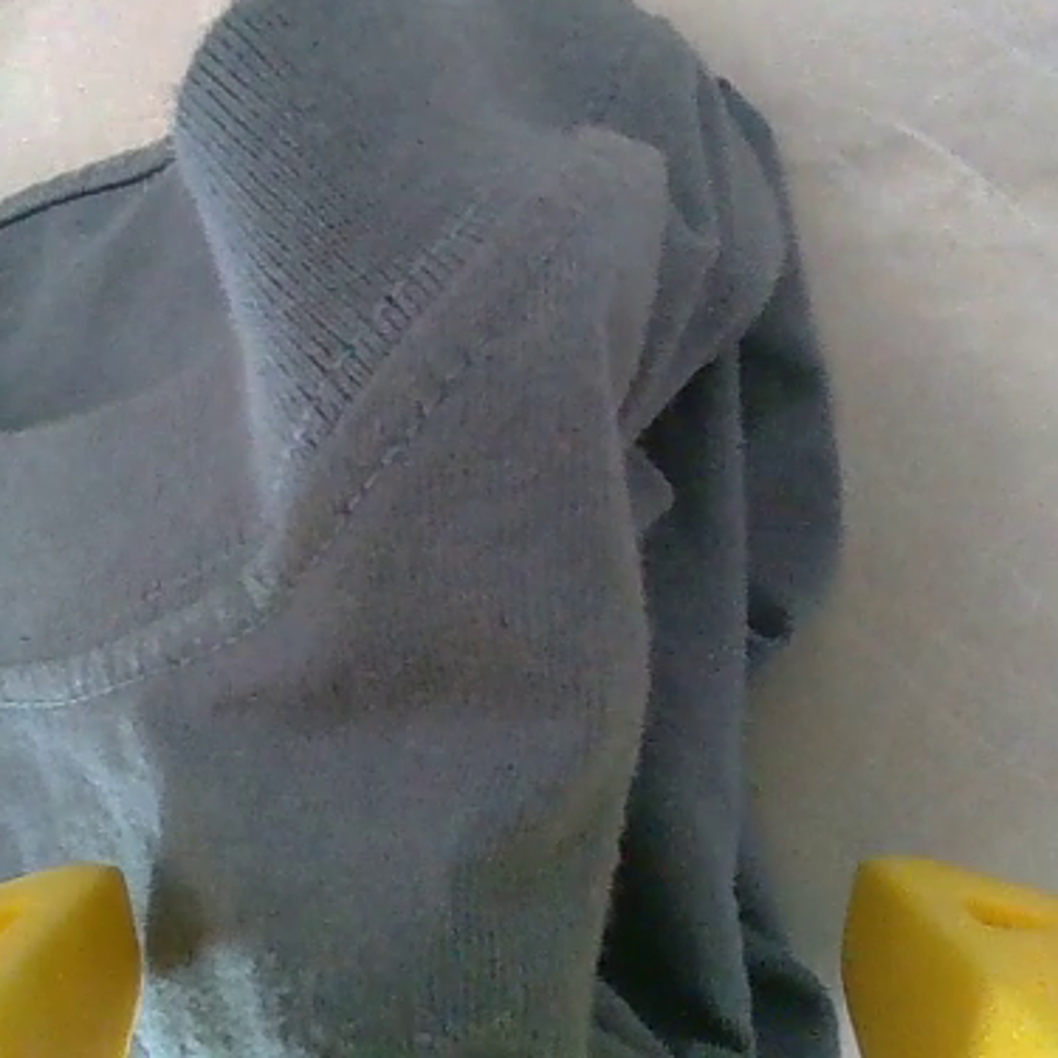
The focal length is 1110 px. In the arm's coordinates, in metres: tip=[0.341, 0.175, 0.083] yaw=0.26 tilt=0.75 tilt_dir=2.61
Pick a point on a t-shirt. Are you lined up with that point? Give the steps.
T-shirt: at (373, 616)
Going straight down, the gripper lands at: (487, 921)
Error right in the picture ≈ 0.000 m
Error up in the picture ≈ 0.026 m
Picture right, in the arm's axes = (cos(yaw), sin(yaw)) = (cos(0.26), sin(0.26)) = (0.966, 0.257)
Picture up, in the arm's axes = (-sin(yaw), cos(yaw)) = (-0.257, 0.966)
Move = error right · picture right + error up · picture up = 0.000 · (0.966, 0.257) + 0.026 · (-0.257, 0.966) = (-0.007, 0.025) m
Target = tip + move = (0.341, 0.175) + (-0.007, 0.025) = (0.334, 0.200) m
Distance to move = √((-0.007)² + 0.025²) = 0.026 m
Lined up (within 0.02 m)? 0.026 ≥ 0.02, so no
